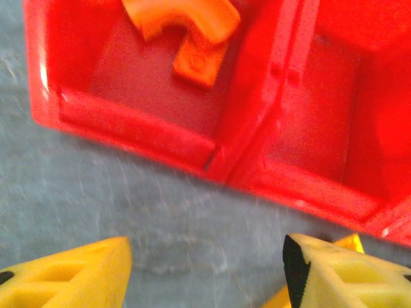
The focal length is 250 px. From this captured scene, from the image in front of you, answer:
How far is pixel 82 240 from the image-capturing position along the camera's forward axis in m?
0.165

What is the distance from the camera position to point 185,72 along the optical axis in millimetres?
187

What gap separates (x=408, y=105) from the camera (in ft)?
0.598

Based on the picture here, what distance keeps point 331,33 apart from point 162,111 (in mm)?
176

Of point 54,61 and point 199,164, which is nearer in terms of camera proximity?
point 54,61

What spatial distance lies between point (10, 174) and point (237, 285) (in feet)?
0.565

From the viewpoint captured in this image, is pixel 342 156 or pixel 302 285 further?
pixel 342 156

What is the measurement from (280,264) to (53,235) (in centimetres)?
16.4

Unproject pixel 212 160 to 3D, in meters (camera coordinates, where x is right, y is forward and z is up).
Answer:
(0.006, 0.152, -0.003)

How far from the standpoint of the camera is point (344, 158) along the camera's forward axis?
22.3 centimetres

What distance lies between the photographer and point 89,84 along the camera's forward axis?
0.178 meters

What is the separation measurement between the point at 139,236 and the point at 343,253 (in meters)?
0.134

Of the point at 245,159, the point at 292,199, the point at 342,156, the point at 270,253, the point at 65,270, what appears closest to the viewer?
the point at 65,270

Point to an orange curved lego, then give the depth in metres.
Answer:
(204, 15), 0.181 metres

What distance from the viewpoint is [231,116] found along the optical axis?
0.539ft

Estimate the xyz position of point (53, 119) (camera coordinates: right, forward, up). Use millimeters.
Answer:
(-84, 141, 20)

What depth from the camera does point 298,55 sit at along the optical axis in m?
0.133

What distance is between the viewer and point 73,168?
0.560ft
